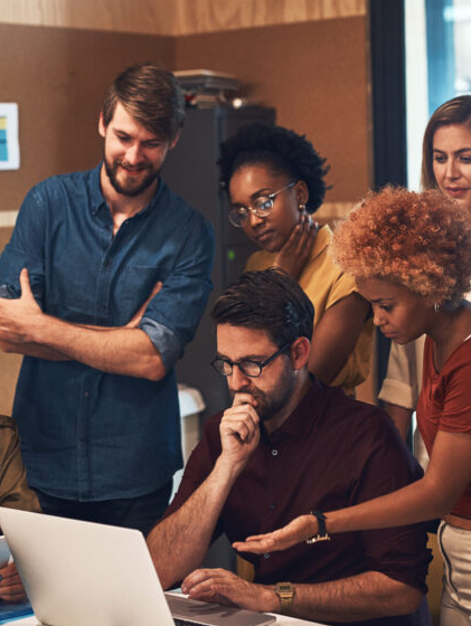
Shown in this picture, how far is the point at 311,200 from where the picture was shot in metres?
2.96

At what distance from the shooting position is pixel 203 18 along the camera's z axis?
431cm

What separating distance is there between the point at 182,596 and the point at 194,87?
2.27 meters

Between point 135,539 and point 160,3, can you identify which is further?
point 160,3

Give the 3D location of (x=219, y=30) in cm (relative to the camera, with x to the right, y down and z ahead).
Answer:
(-6, -105, 427)

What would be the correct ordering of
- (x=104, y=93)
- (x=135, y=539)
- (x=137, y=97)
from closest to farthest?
1. (x=135, y=539)
2. (x=137, y=97)
3. (x=104, y=93)

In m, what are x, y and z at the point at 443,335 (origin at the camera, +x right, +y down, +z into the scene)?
(0.38, 0.04, 2.12)

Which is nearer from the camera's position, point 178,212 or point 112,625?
point 112,625

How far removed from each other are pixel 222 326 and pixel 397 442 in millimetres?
412

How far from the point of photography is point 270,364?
7.56ft

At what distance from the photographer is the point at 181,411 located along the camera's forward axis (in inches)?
155

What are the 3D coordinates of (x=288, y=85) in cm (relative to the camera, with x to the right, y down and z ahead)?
(19, -82, 413)

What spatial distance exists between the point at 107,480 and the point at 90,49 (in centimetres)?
176

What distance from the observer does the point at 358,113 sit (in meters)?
3.95

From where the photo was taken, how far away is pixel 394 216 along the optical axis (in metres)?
2.10

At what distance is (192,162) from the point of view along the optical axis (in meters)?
4.05

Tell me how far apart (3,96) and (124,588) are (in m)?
2.24

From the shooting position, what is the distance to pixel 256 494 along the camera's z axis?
92.0 inches

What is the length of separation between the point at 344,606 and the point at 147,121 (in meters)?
1.22

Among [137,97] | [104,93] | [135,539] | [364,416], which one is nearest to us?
[135,539]

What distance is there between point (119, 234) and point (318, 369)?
0.62 meters

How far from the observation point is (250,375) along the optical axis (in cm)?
231

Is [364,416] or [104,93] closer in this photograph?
[364,416]
